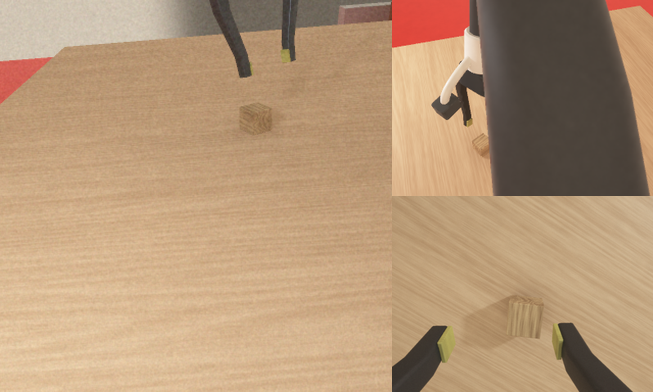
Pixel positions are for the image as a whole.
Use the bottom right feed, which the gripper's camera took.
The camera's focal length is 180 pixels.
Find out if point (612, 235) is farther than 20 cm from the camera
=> Nope
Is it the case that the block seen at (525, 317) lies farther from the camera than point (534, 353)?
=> Nope
